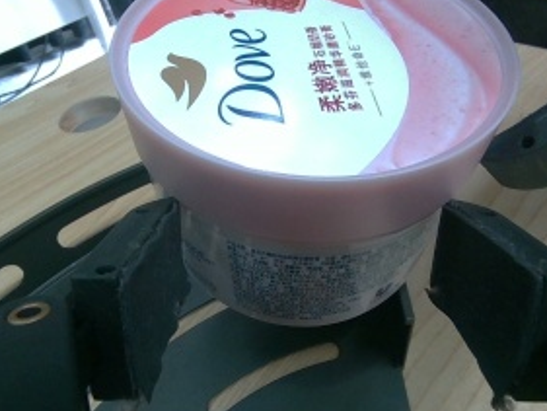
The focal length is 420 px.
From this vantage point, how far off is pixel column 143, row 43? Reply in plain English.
Pixel column 143, row 43 sits 9.2 cm from the camera.
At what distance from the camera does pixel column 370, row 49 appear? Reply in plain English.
From where the picture was taken, pixel column 370, row 49 is about 9.1 cm away.
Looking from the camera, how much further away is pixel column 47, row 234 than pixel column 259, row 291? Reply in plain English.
Seen from the camera, pixel column 47, row 234 lies further off than pixel column 259, row 291 by about 10.2 cm.
